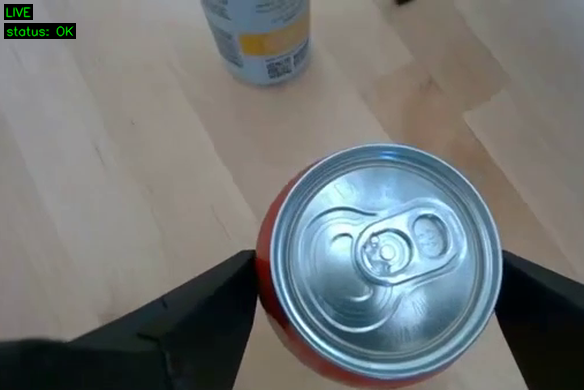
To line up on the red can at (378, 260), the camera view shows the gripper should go up.
